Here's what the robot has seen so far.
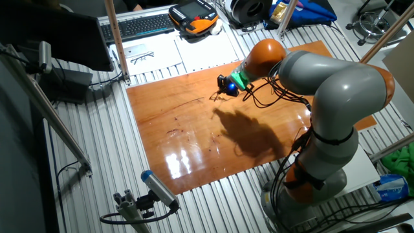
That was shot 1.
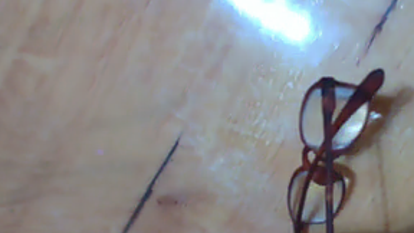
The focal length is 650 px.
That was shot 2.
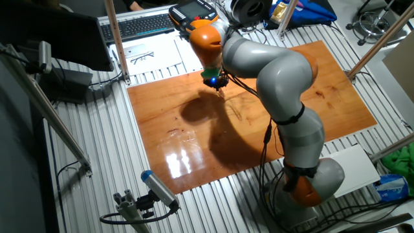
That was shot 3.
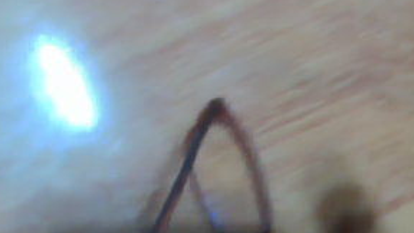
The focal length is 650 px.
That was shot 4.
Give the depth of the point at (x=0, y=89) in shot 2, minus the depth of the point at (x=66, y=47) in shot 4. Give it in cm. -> 13.9 centimetres
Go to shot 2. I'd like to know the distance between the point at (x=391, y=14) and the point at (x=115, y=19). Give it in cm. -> 14.7 centimetres
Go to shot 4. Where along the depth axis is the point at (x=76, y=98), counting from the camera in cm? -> 24.9 centimetres
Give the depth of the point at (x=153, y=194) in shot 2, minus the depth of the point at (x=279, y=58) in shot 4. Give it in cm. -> 10.5 centimetres
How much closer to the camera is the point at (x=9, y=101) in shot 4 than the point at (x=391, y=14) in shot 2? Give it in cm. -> 8.0 centimetres
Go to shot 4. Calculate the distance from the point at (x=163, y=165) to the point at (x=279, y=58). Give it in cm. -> 6.5 centimetres
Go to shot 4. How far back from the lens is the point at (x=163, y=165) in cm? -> 25.4 centimetres
